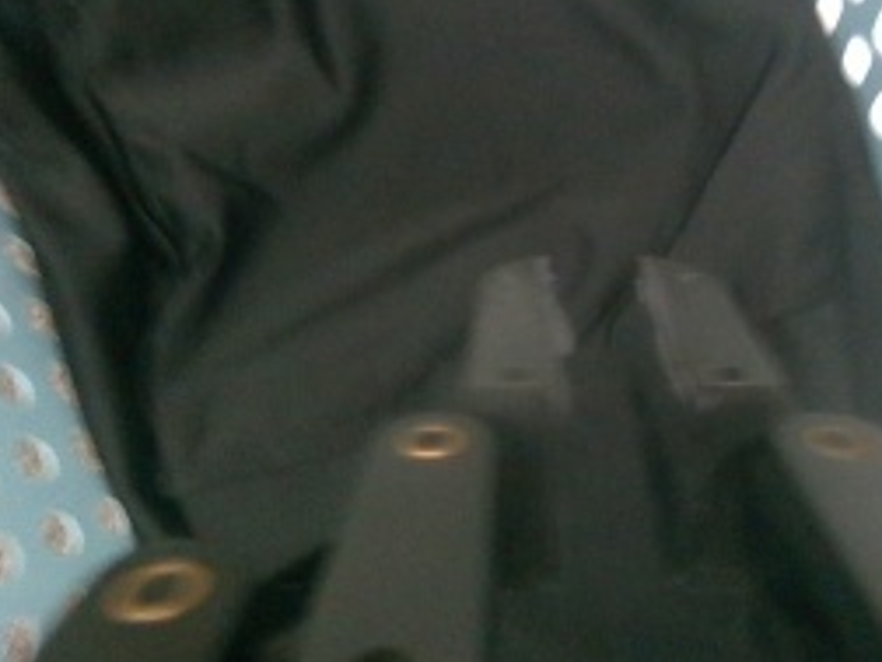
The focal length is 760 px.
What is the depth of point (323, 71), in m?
0.187
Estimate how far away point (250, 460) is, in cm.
17.4
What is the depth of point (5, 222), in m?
0.161
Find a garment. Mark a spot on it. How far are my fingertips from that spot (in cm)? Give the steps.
Where the fingertips would meet: at (582, 327), depth: about 11.4 cm
Garment: at (309, 96), depth: about 18.6 cm
Forward = object depth - fingertip depth = 18.6 - 11.4 = 7.2 cm
Right of the fingertips: about -6.1 cm
Down from the fingertips: about -5.2 cm
Straight-line distance = sqrt(forward^2 + right^2 + down^2) = sqrt(7.2^2 + (-6.1)^2 + (-5.2)^2) = 10.8 cm
